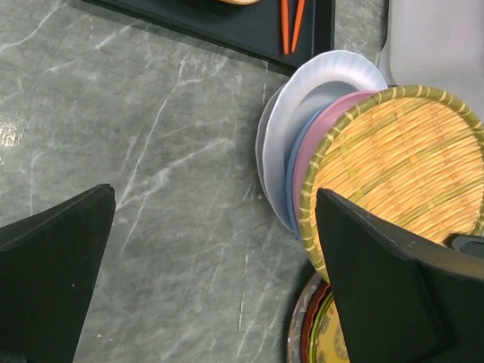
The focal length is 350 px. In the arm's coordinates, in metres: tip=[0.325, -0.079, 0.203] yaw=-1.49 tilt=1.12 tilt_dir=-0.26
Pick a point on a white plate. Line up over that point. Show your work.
White plate: at (335, 73)
Going straight down, the gripper lands at: (98, 195)
Error right in the picture ≈ 0.213 m
Error up in the picture ≈ 0.130 m
Picture right, in the arm's axes = (cos(yaw), sin(yaw)) = (cos(-1.49), sin(-1.49)) = (0.081, -0.997)
Picture up, in the arm's axes = (-sin(yaw), cos(yaw)) = (0.997, 0.081)
Move = error right × picture right + error up × picture up = 0.213 × (0.081, -0.997) + 0.130 × (0.997, 0.081) = (0.147, -0.202) m
Goal = tip + move = (0.325, -0.079) + (0.147, -0.202) = (0.472, -0.281) m
Length of the move = √(0.147² + (-0.202)²) = 0.250 m
Lined up before moving (within 0.02 m)? 0.250 ≥ 0.02, so no
